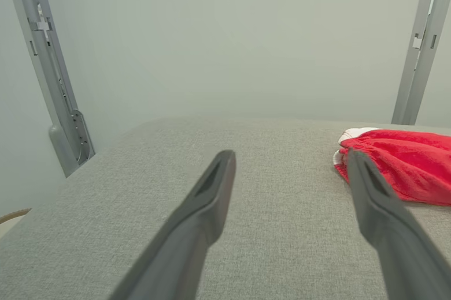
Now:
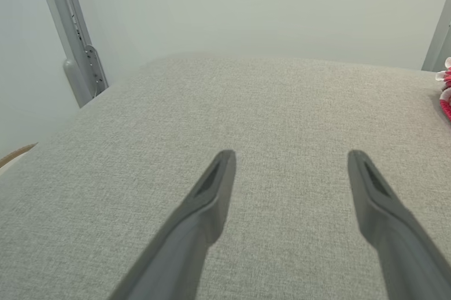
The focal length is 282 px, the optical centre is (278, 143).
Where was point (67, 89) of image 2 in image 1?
[51, 153]
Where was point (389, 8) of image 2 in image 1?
[356, 68]
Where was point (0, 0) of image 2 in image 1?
out of view
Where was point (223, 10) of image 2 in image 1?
[204, 74]
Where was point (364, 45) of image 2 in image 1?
[337, 100]
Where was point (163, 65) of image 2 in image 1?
[145, 133]
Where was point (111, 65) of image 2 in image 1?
[96, 127]
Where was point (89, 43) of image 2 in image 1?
[75, 107]
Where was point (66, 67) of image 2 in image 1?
[51, 133]
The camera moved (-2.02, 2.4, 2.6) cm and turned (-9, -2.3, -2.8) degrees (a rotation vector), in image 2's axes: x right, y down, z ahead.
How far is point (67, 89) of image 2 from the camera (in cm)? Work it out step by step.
Match in image 1: (51, 153)
Lens distortion: too large to triangulate
Depth ≈ 72.4 cm
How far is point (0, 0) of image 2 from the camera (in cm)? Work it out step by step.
Match in image 1: out of view, so can't triangulate
Depth ≈ 51.3 cm
